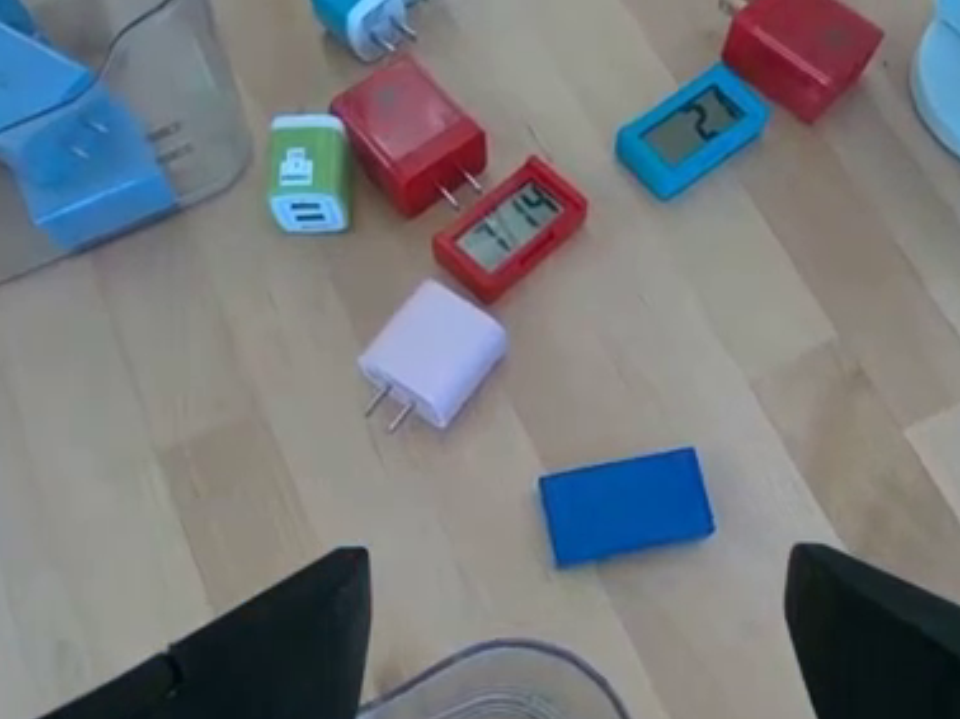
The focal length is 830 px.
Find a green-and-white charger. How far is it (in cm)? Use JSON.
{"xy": [308, 176], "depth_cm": 34.1}
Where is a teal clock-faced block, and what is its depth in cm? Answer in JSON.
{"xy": [689, 135], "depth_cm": 37.2}
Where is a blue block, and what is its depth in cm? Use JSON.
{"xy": [626, 506], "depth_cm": 31.6}
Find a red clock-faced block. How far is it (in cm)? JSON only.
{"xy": [511, 229], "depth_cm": 35.7}
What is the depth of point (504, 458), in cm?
33.7
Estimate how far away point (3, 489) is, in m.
0.333
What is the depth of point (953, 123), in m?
0.377
